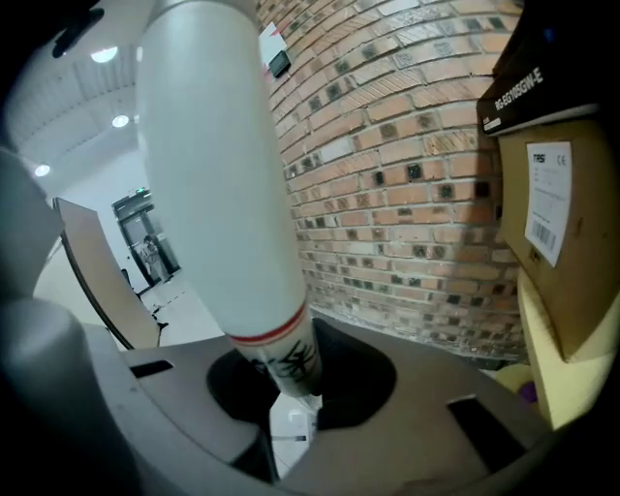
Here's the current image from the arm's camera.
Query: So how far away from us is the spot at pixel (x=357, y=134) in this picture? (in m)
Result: 0.338 metres
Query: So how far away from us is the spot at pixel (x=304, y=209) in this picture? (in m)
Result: 0.617 metres
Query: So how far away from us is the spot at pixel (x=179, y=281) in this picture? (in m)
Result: 2.891 metres
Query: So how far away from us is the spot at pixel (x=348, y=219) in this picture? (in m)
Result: 0.501 metres
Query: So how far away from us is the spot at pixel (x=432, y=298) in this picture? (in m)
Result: 0.401 metres
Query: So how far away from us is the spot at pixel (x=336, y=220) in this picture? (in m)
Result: 0.535 metres
